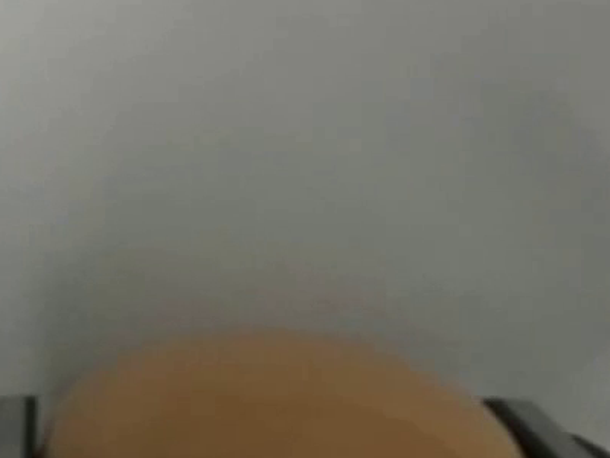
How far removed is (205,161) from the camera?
0.552 ft

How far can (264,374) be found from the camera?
14.2 cm

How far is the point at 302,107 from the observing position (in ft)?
0.554

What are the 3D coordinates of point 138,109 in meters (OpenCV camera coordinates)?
(-0.024, -0.018, 0.164)

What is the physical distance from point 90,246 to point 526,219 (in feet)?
0.214

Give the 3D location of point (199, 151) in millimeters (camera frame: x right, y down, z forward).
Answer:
(-16, -11, 168)

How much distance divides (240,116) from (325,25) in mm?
17

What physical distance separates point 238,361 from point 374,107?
0.047 m

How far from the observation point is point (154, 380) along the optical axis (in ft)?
0.463

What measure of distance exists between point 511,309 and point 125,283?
2.34 inches

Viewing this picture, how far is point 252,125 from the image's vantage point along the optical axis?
168mm

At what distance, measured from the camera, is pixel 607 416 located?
7.52 inches

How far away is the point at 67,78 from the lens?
0.529 ft

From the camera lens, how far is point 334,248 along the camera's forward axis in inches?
6.92

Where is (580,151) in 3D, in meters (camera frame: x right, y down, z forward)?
(0.039, -0.011, 0.178)

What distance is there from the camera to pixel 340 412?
0.456 feet

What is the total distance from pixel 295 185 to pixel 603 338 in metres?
0.055

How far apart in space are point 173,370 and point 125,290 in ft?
0.106
